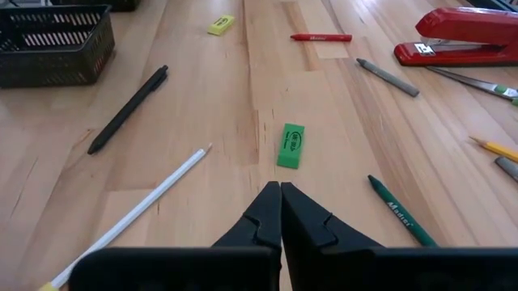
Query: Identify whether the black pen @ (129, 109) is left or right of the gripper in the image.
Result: Horizontally, the black pen @ (129, 109) is offset from the gripper to the left.
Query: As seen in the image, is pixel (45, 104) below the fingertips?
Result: No.
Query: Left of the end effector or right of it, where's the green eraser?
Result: The green eraser is positioned to the gripper's right.
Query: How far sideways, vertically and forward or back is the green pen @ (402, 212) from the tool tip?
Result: Your fingertips get to the green pen @ (402, 212) if you move the hand 106 mm right, 67 mm down and 82 mm forward.
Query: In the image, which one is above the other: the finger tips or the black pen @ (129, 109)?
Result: The black pen @ (129, 109) appears above the finger tips in the image.
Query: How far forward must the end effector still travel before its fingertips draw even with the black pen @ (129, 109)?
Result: The gripper's remaining advance to be level with the black pen @ (129, 109) is 185 mm.
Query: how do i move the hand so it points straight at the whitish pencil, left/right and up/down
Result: Relative to where the gripper currently aims, the whitish pencil lies 104 mm left and 66 mm down.
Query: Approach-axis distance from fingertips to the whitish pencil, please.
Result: Measured along the approach axis, the fingertips are short of the whitish pencil by 90 mm.
